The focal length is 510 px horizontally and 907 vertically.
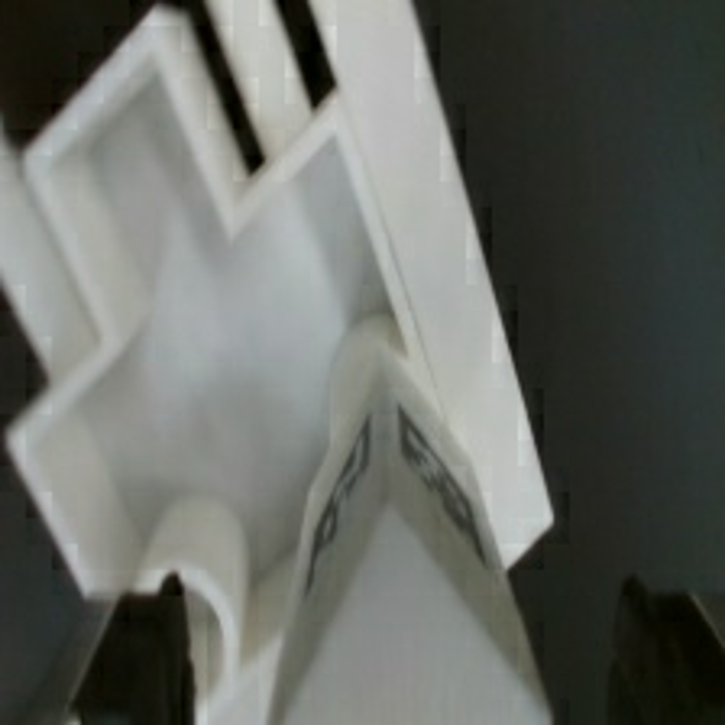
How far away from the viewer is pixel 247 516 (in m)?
0.191

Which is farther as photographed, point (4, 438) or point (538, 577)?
point (538, 577)

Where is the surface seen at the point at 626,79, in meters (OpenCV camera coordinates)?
(0.089, -0.054, 0.176)

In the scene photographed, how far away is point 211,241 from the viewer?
0.172 meters

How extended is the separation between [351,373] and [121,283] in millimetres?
74

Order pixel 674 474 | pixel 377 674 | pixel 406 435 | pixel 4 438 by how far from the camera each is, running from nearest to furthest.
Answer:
pixel 377 674, pixel 406 435, pixel 4 438, pixel 674 474

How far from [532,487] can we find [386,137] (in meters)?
0.081

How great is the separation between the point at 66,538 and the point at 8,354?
0.129 ft

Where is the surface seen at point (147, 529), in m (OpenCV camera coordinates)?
(-0.081, 0.036, 0.189)

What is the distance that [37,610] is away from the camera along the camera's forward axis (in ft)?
0.576

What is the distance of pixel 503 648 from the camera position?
8.6cm

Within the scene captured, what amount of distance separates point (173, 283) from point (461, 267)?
9.6 centimetres

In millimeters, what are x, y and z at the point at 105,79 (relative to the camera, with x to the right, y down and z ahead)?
(-69, -41, 134)

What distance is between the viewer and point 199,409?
0.599 ft

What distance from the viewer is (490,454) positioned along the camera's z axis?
0.166m

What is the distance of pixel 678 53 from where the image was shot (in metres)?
0.177

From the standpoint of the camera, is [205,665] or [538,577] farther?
[538,577]

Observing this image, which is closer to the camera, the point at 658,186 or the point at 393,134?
the point at 393,134

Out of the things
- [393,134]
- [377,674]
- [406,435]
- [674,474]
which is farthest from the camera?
[674,474]

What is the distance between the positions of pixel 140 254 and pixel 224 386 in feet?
0.122

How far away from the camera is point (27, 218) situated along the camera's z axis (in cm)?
15.2

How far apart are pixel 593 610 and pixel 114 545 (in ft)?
0.607

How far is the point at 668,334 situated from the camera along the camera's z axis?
0.636ft
